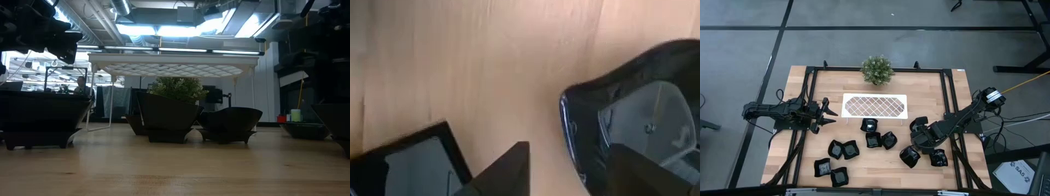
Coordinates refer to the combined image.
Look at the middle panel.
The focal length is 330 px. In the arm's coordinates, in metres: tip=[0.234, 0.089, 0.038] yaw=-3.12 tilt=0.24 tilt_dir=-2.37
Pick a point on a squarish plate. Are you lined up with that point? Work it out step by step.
Squarish plate: pixel (386, 178)
Going straight down, the gripper lands at: (544, 124)
Offset right in the picture ≈ -0.071 m
Offset up in the picture ≈ -0.018 m
Picture right, in the arm's axes = (cos(yaw), sin(yaw)) = (cos(-3.12), sin(-3.12)) = (-1.000, -0.022)
Picture up, in the arm's axes = (-sin(yaw), cos(yaw)) = (0.022, -1.000)
Move = offset right × picture right + offset up × picture up = -0.071 × (-1.000, -0.022) + (-0.018) × (0.022, -1.000) = (0.071, 0.020) m
New position = tip + move = (0.234, 0.089) + (0.071, 0.020) = (0.305, 0.109) m
Length of the move = √(0.071² + 0.020²) = 0.074 m
Lined up (within 0.02 m)? 0.074 ≥ 0.02, so no
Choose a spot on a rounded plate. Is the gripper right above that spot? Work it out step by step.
Rounded plate: pixel (673, 119)
Going straight down, the gripper lands at: (544, 124)
Offset right in the picture ≈ 0.060 m
Offset up in the picture ≈ 0.003 m
Picture right, in the arm's axes = (cos(yaw), sin(yaw)) = (cos(-3.12), sin(-3.12)) = (-1.000, -0.022)
Picture up, in the arm's axes = (-sin(yaw), cos(yaw)) = (0.022, -1.000)
Move = offset right × picture right + offset up × picture up = 0.060 × (-1.000, -0.022) + 0.003 × (0.022, -1.000) = (-0.060, -0.004) m
New position = tip + move = (0.234, 0.089) + (-0.060, -0.004) = (0.174, 0.085) m
Length of the move = √((-0.060)² + (-0.004)²) = 0.060 m
Lined up (within 0.02 m)? 0.060 ≥ 0.02, so no
